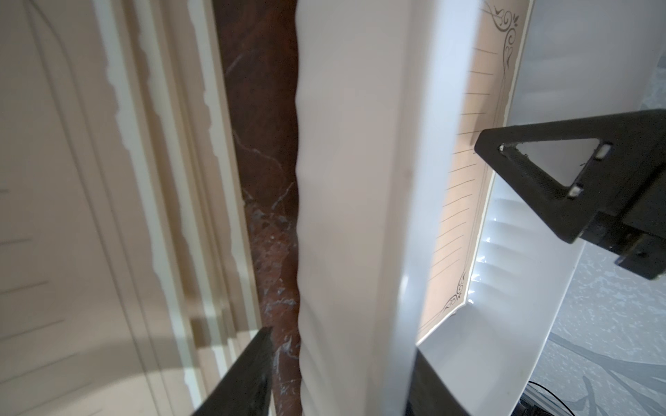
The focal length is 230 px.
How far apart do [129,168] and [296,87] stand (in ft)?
0.197

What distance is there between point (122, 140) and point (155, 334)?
0.061 meters

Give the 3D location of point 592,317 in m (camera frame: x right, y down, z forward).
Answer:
(0.596, 0.237, 0.530)

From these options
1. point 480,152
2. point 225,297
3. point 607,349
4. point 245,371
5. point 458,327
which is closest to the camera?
point 245,371

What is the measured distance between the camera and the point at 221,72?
0.231ft

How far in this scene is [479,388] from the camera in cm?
21.8

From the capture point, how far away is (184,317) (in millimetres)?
84

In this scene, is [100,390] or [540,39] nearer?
[100,390]

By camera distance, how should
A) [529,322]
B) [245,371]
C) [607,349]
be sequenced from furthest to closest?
[607,349], [529,322], [245,371]

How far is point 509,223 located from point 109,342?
27.6 cm

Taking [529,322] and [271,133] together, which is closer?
[271,133]

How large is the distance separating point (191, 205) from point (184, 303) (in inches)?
1.35

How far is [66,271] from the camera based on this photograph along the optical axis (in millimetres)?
63

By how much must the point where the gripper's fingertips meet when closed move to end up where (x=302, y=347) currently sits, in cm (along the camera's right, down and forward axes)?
(-1.5, 1.8, 2.6)

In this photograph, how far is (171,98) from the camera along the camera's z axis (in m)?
0.066

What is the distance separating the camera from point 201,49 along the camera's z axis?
6.6 cm

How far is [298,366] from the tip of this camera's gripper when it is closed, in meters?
0.057

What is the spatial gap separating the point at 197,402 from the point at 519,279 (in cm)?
26.1

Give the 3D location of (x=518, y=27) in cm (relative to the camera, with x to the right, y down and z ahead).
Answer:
(13.4, -12.0, 16.7)

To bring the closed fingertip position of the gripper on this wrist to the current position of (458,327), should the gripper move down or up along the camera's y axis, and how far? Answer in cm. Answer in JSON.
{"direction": "down", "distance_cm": 7.0}

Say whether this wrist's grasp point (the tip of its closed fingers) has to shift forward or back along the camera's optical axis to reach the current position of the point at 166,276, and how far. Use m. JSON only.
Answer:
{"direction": "back", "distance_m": 0.018}

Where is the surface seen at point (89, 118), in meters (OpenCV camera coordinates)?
(-0.060, -0.021, 0.058)

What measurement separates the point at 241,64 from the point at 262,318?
100 millimetres

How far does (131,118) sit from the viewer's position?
6.2 cm

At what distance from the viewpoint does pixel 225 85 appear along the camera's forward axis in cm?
7.7

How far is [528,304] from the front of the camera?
8.47 inches

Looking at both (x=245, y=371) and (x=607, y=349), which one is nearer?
(x=245, y=371)
